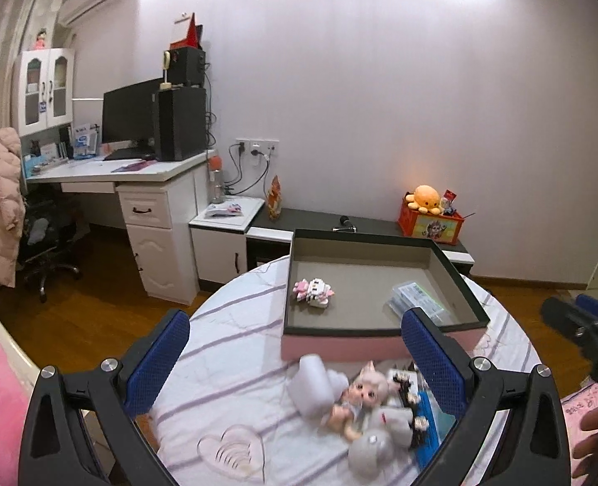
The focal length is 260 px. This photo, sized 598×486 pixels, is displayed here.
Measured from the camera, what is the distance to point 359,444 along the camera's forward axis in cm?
16.9

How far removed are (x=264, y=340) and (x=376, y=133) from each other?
1.27 m

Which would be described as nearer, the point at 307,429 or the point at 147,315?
the point at 307,429

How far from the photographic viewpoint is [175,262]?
1.15 metres

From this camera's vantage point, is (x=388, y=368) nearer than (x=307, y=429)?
No

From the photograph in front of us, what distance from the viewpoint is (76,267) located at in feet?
4.22

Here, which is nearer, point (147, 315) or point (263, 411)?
point (263, 411)

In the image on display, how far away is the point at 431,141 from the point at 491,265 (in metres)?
1.06

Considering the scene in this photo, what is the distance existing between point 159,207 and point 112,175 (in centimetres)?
31.3

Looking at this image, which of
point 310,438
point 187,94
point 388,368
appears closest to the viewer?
point 310,438

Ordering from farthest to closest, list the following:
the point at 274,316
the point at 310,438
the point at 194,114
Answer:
the point at 194,114
the point at 274,316
the point at 310,438

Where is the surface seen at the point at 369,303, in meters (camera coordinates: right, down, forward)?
(0.110, 0.095, 0.383)

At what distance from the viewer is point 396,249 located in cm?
47.8

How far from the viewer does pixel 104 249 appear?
5.346 feet

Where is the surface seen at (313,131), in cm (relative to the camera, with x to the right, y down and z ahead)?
(8.2, -59.9, 128.6)

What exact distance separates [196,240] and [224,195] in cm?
36.0

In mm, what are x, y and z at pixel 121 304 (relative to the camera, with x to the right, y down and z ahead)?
(-1031, 368, 1206)

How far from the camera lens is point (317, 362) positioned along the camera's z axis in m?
0.24

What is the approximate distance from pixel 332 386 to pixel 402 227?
128.7 cm

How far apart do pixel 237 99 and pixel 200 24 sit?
0.52 m

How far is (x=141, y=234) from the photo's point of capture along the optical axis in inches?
42.29

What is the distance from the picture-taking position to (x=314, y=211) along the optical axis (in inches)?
59.25

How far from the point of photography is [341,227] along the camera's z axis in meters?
1.29
